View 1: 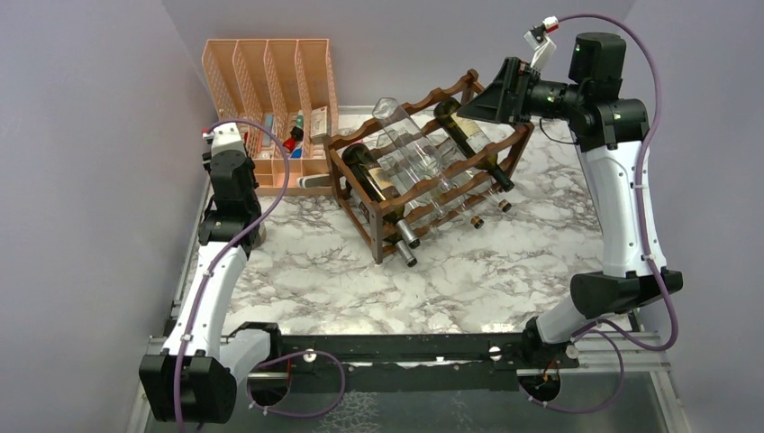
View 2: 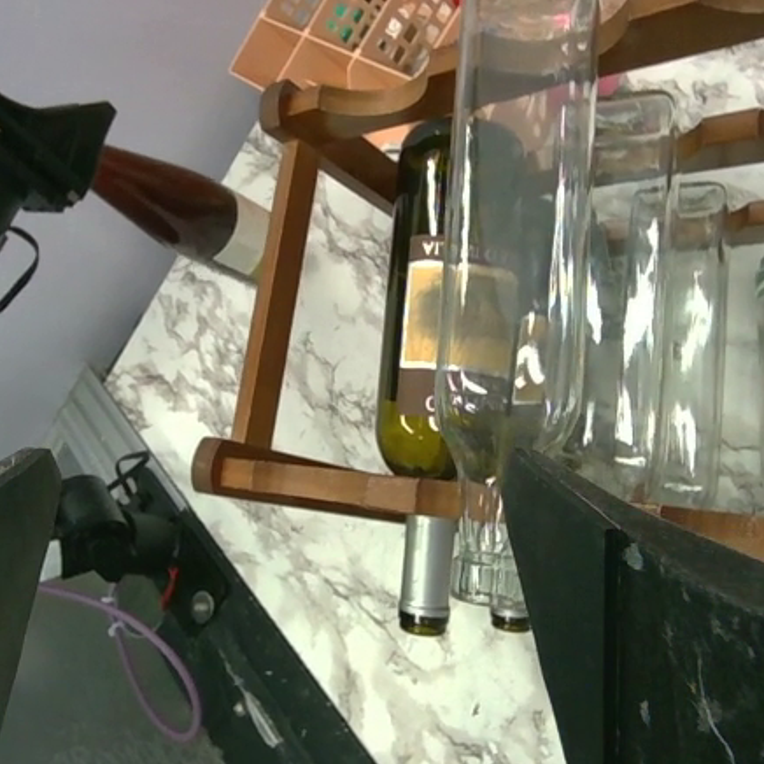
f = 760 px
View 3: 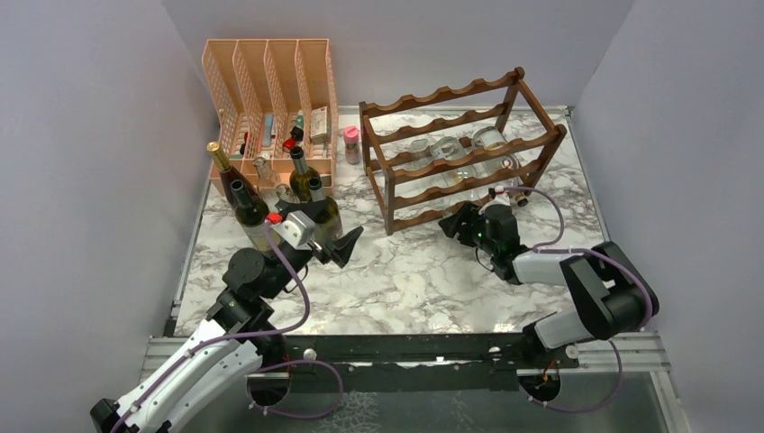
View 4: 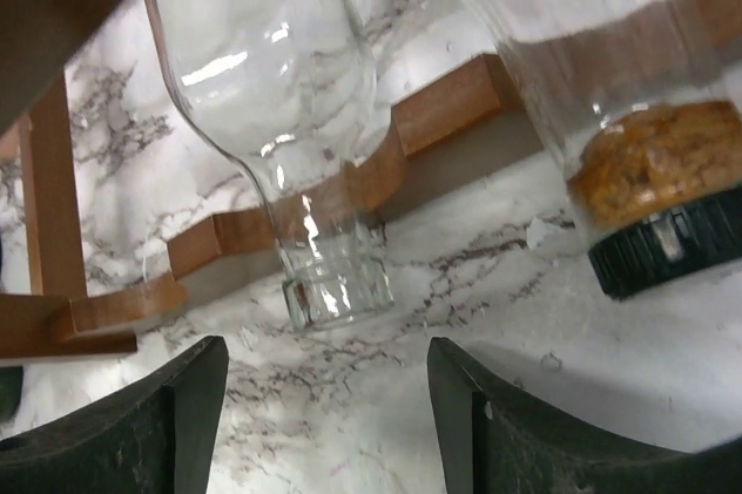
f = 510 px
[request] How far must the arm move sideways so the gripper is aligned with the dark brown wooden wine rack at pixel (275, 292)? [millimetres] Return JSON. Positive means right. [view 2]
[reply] {"right_mm": -13}
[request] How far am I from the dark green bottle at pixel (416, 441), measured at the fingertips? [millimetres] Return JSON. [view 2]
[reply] {"value_mm": 275}
